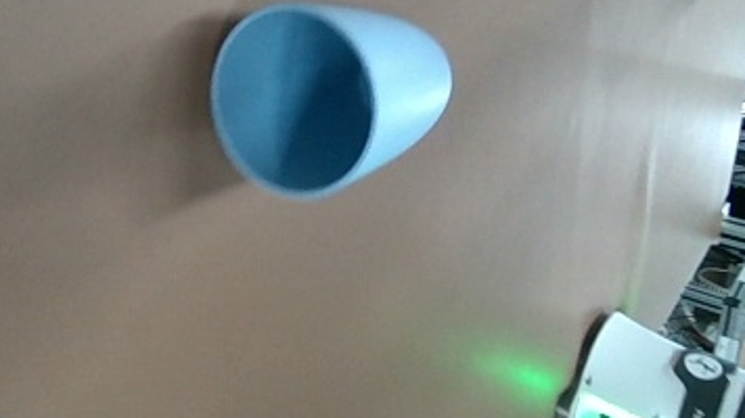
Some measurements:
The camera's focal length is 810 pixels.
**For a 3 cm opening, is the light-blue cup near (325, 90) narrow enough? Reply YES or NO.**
NO.

